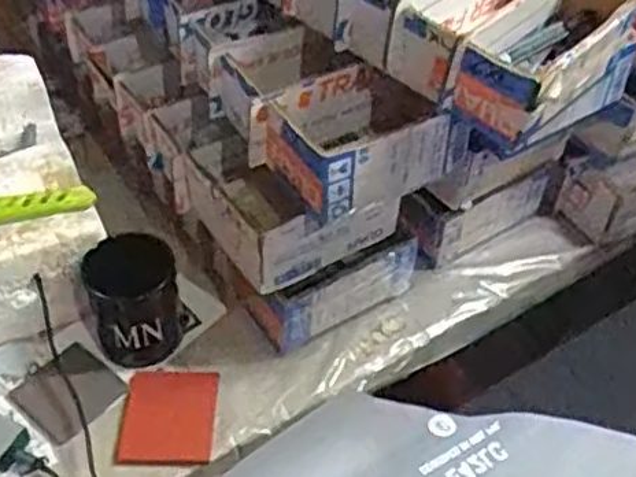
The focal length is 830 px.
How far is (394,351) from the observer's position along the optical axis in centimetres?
79.1

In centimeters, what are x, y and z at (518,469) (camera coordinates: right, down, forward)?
(13.6, 15.6, 55.6)

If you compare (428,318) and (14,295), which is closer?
(14,295)

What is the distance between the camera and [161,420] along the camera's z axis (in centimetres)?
72.4

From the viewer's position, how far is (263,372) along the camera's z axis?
2.503 ft

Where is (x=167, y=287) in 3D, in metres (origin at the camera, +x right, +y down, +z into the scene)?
(-0.136, 0.044, 0.753)

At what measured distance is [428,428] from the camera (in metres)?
0.579

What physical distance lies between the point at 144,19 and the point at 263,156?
0.864ft

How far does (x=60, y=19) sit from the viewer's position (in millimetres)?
956

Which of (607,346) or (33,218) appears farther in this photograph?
(33,218)

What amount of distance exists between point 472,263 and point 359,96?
248mm

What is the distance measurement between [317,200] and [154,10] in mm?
317

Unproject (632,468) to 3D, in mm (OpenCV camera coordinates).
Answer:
(214, 156, 558)

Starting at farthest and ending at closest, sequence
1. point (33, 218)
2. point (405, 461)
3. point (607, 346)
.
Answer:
point (33, 218), point (607, 346), point (405, 461)

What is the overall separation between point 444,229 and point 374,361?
15.2 cm

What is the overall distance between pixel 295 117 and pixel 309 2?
10.7 centimetres

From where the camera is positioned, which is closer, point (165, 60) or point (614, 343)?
point (614, 343)

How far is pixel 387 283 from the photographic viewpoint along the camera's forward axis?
0.802 m

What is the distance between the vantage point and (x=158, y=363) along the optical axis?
0.776 meters

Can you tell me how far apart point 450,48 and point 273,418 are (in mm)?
353

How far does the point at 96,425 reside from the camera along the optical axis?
721 mm

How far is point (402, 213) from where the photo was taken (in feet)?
2.517

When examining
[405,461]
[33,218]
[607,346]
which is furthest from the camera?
[33,218]
